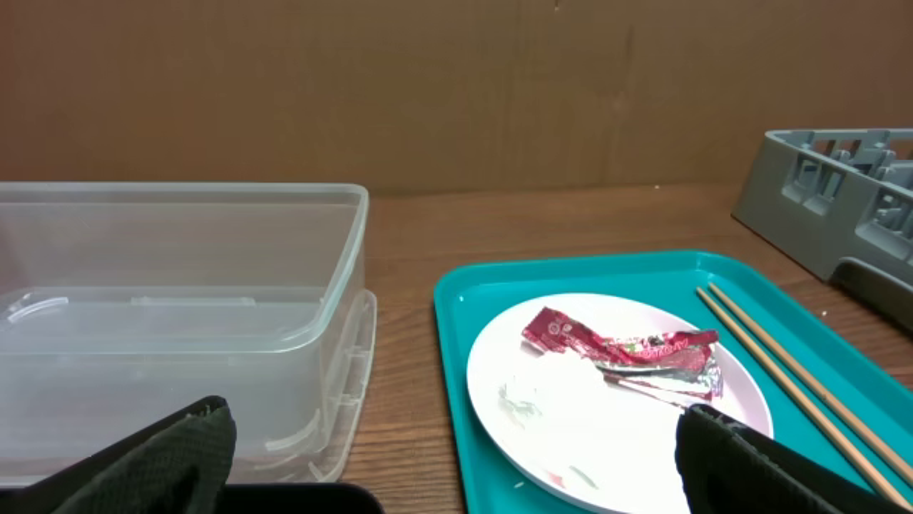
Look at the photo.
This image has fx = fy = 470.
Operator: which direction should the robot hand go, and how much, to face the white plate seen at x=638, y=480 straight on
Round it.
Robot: Right by 4 in, down by 6 in.
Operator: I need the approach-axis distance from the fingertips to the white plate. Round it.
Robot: 4 in.
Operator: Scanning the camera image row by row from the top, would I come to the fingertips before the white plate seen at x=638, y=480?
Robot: Yes.
